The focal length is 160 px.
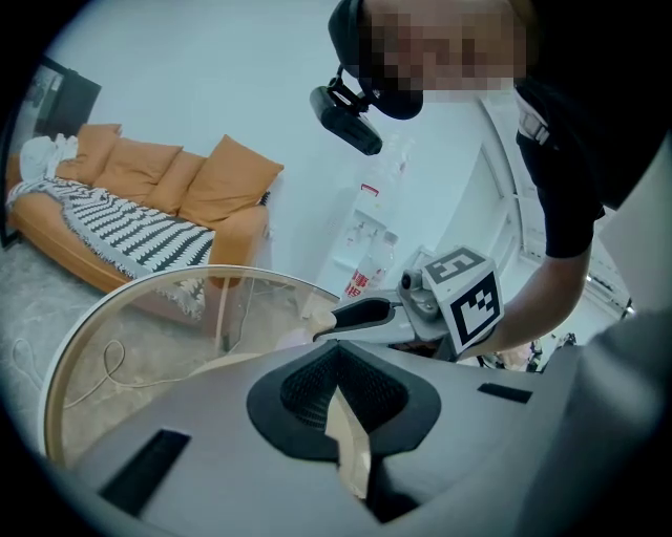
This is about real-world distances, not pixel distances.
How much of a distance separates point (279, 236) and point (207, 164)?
645mm

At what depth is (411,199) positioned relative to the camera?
1.318 meters

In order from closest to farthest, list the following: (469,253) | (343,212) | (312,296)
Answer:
(469,253)
(312,296)
(343,212)

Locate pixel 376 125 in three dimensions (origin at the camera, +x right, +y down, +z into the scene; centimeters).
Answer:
(29.6, -106.9, 94.0)

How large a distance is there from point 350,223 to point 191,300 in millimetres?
804

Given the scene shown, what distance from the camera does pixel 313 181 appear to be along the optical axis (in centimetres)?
100.2

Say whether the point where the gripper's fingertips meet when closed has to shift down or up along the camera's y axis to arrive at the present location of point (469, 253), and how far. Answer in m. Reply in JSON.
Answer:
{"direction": "up", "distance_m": 0.068}

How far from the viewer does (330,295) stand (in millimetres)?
500

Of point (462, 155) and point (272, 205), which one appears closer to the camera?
point (272, 205)

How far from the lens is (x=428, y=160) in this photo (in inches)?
47.33

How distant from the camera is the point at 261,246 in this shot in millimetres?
1070

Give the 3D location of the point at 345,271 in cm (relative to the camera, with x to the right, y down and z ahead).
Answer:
(5.5, 2.8, 98.3)

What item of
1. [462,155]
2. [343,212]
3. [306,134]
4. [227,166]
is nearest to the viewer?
[227,166]

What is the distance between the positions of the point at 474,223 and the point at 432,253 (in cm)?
115.6

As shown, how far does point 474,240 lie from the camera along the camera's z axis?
78.79 inches

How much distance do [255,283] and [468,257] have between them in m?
0.477

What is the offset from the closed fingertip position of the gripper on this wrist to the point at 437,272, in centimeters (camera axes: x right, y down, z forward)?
(9.9, -4.7, 4.4)

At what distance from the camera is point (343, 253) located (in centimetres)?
96.4

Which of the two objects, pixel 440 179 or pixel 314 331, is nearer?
pixel 314 331

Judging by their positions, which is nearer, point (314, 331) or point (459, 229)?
point (314, 331)

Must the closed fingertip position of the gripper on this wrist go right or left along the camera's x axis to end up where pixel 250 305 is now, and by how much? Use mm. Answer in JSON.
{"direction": "left", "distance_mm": 278}

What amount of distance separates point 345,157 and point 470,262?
116.0cm

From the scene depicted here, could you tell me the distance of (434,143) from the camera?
1.134 meters

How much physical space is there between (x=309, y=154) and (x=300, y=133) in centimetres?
15.2

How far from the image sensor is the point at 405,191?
126.5cm

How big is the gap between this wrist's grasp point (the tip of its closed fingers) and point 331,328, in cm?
6.1

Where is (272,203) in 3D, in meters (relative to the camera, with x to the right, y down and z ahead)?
(-0.434, -0.422, 0.979)
